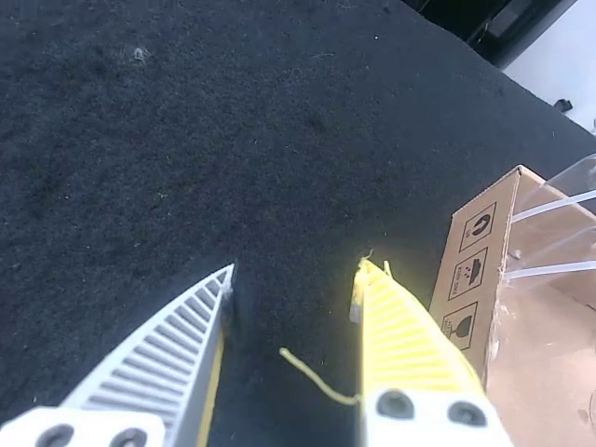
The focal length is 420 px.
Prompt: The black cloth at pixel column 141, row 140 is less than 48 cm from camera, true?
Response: Yes

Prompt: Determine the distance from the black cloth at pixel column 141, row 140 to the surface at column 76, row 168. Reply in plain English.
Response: Roughly 3.1 cm.

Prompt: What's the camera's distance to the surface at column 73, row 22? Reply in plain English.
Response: About 21.4 cm.

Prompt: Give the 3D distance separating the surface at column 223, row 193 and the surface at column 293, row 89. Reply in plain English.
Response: Best guess: 8.7 cm.

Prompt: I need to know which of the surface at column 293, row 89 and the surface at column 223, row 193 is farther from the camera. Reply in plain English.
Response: It would be the surface at column 293, row 89.

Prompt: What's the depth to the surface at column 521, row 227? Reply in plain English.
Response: The depth is 21.0 cm.

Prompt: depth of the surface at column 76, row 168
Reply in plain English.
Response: Depth: 18.0 cm.

